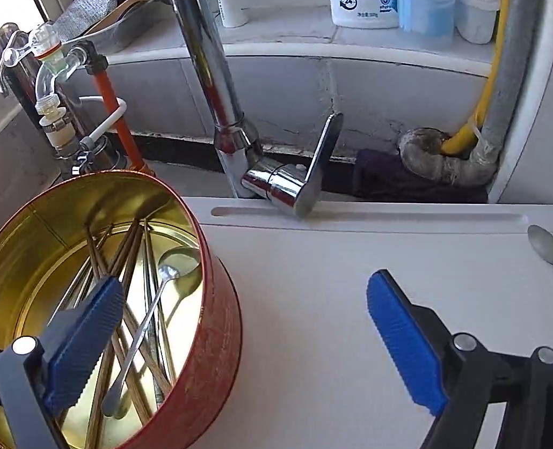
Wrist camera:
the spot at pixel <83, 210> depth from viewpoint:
0.316m
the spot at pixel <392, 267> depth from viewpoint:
0.271m
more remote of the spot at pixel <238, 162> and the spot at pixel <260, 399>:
The spot at pixel <238, 162>
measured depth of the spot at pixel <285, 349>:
0.244m
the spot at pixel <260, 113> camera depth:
0.415m
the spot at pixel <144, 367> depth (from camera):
0.242m
